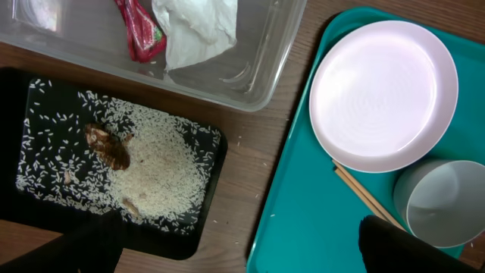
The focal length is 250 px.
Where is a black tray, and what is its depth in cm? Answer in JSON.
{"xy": [26, 211], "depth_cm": 32.9}
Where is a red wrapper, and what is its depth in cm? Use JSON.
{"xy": [147, 40], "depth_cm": 27.7}
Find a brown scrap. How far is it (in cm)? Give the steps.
Location: (110, 150)
Edges: (85, 127), (128, 166)
Size in the image = √((128 − 85)² + (166 − 127)²) = 58 px
Actual size ≈ 7.1 cm
Depth = focal length × actual size / size in the image = 250 × 7.1 / 58 = 30.6 cm
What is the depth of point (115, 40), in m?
0.298
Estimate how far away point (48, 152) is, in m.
0.324
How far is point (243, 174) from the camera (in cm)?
34.2
